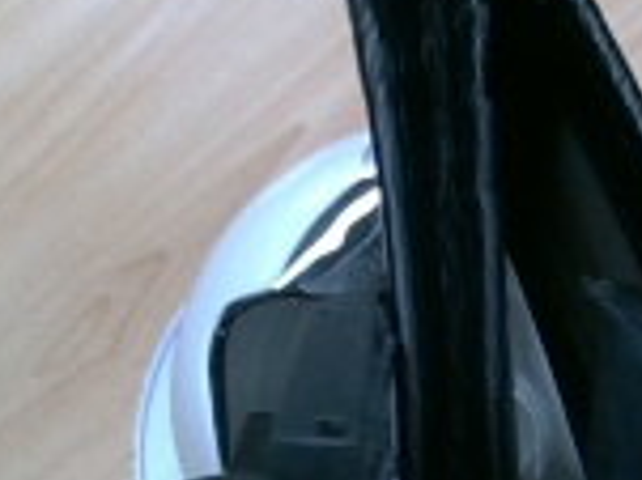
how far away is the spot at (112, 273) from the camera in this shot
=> 0.336 meters
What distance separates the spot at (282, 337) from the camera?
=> 0.198 meters
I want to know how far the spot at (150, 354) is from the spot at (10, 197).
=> 0.086 meters
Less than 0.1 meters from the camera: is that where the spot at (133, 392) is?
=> no
